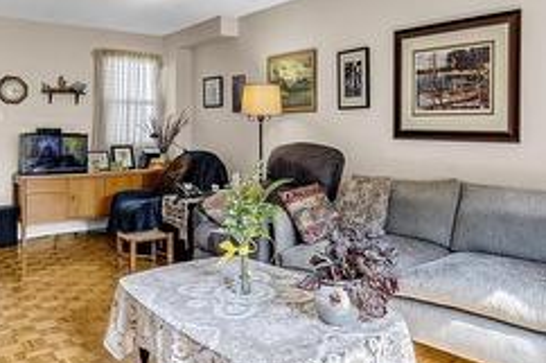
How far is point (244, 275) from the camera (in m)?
2.145
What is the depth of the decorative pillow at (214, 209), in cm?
382.8
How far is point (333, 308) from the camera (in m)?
1.832
